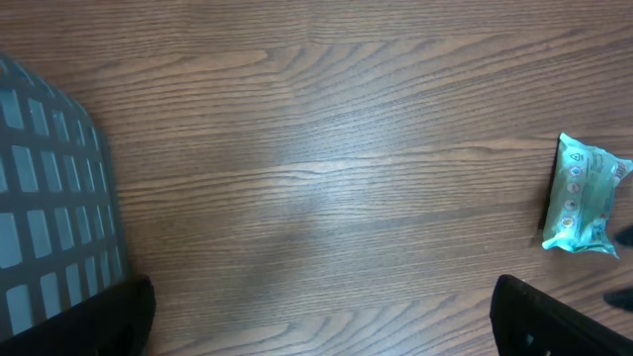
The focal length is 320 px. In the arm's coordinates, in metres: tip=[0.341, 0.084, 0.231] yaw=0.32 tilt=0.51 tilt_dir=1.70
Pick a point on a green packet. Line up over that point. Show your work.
Green packet: at (591, 171)
Where the gripper would land: (290, 222)
Offset right in the picture ~ 0.331 m
Offset up in the picture ~ 0.058 m
Picture right, in the arm's axes = (cos(yaw), sin(yaw)) = (cos(0.32), sin(0.32)) = (0.949, 0.315)
Picture up, in the arm's axes = (-sin(yaw), cos(yaw)) = (-0.315, 0.949)
Move = offset right * picture right + offset up * picture up = 0.331 * (0.949, 0.315) + 0.058 * (-0.315, 0.949) = (0.296, 0.159) m
Goal = tip + move = (0.341, 0.084) + (0.296, 0.159) = (0.637, 0.243) m
Distance to move = sqrt(0.296**2 + 0.159**2) = 0.336 m
Lined up before moving (within 0.02 m)? 0.336 >= 0.02, so no
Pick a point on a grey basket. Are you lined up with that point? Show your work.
Grey basket: at (62, 242)
Where the gripper would land: (290, 222)
Offset right in the picture ~ -0.145 m
Offset up in the picture ~ -0.003 m
Picture right, in the arm's axes = (cos(yaw), sin(yaw)) = (cos(0.32), sin(0.32)) = (0.949, 0.315)
Picture up, in the arm's axes = (-sin(yaw), cos(yaw)) = (-0.315, 0.949)
Move = offset right * picture right + offset up * picture up = -0.145 * (0.949, 0.315) + (-0.003) * (-0.315, 0.949) = (-0.137, -0.049) m
Goal = tip + move = (0.341, 0.084) + (-0.137, -0.049) = (0.204, 0.035) m
Distance to move = sqrt((-0.137)**2 + (-0.049)**2) = 0.145 m
Lined up (within 0.02 m)? 0.145 >= 0.02, so no
